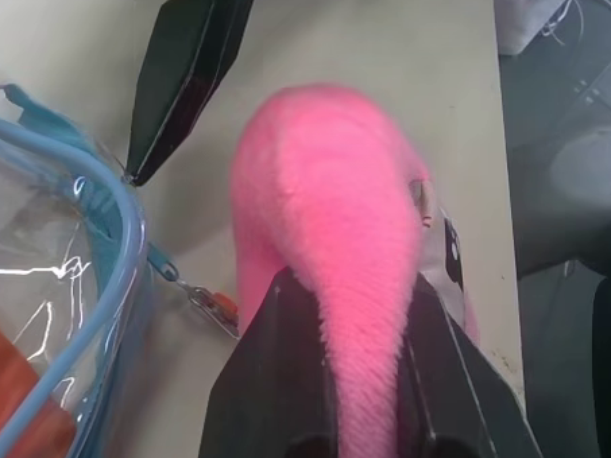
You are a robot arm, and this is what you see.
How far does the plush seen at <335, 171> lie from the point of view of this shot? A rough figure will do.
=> 3 inches
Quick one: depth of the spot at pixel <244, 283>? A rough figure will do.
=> 4 inches
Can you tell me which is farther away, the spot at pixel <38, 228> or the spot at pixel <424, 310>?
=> the spot at pixel <38, 228>
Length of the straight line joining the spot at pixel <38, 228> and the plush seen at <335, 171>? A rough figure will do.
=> 4 inches
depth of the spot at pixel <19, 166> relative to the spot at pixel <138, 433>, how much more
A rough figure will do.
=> 1 inch
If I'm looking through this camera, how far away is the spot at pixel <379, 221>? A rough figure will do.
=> 3 inches
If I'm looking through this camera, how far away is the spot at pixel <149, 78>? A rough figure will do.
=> 6 inches
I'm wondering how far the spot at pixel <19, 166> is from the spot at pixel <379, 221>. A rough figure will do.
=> 5 inches
